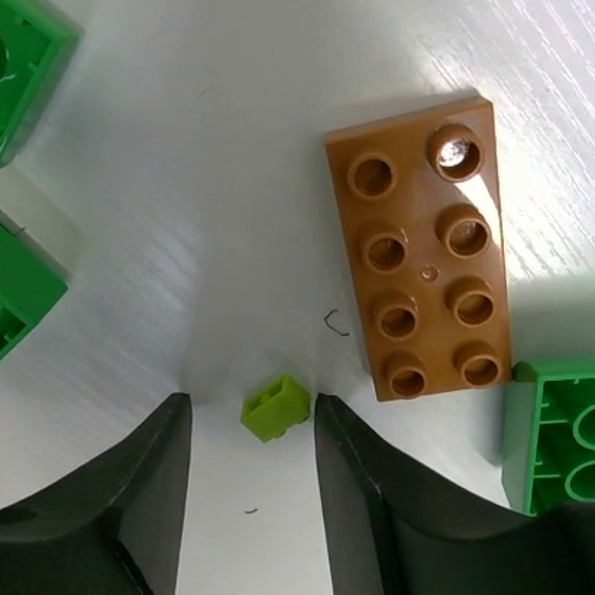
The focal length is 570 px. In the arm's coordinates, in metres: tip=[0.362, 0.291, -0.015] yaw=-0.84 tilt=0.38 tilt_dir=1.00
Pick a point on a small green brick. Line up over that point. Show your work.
Small green brick: pixel (278, 407)
Spot straight below the gripper: (251, 403)
Error right in the picture ≈ 0.007 m
Error up in the picture ≈ 0.000 m
Picture right, in the arm's axes = (cos(yaw), sin(yaw)) = (cos(-0.84), sin(-0.84)) = (0.667, -0.745)
Picture up, in the arm's axes = (-sin(yaw), cos(yaw)) = (0.745, 0.667)
Move = error right * picture right + error up * picture up = 0.007 * (0.667, -0.745) + 0.000 * (0.745, 0.667) = (0.005, -0.005) m
New position = tip + move = (0.362, 0.291) + (0.005, -0.005) = (0.367, 0.286) m
Length of the move = sqrt(0.005^2 + (-0.005)^2) = 0.007 m
Already lined up (within 0.02 m)? 0.007 < 0.02, so yes
